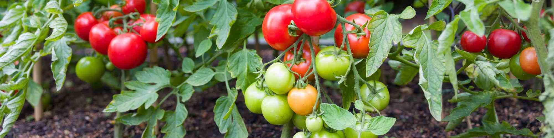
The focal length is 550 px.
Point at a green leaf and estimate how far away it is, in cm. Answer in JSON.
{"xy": [428, 68], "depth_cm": 67.0}
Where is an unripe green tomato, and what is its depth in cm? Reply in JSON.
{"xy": [276, 109], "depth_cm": 74.1}
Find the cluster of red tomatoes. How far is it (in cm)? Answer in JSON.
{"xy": [505, 50], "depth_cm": 77.9}
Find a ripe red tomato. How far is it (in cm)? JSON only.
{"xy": [278, 27], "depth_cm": 75.7}
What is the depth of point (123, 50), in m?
0.95
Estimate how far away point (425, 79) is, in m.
0.66
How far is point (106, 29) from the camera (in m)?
0.99
